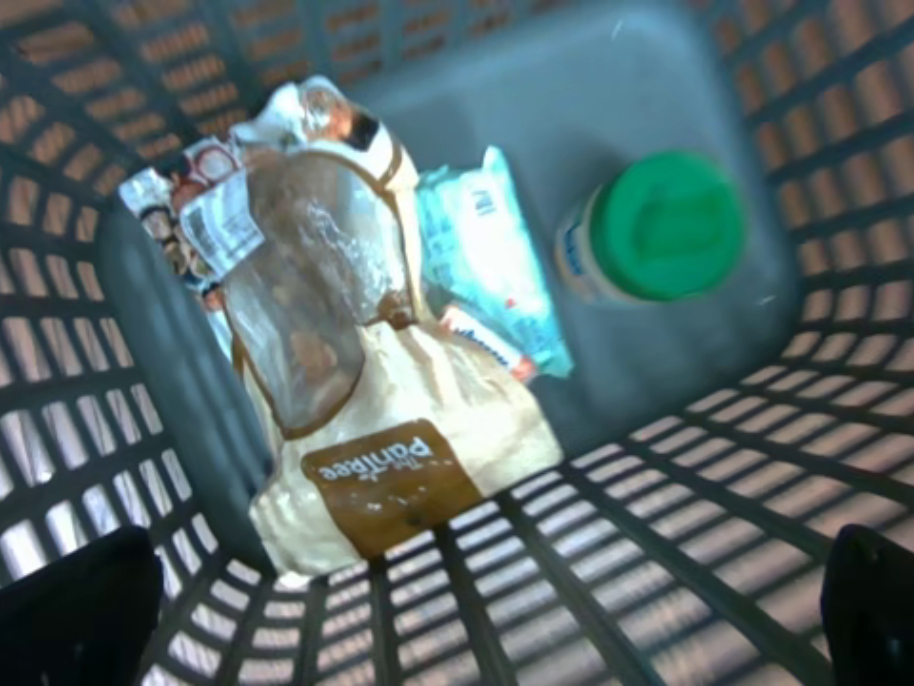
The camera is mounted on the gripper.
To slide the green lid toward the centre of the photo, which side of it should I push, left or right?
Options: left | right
right
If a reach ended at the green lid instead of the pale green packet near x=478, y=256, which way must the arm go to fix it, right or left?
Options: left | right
left
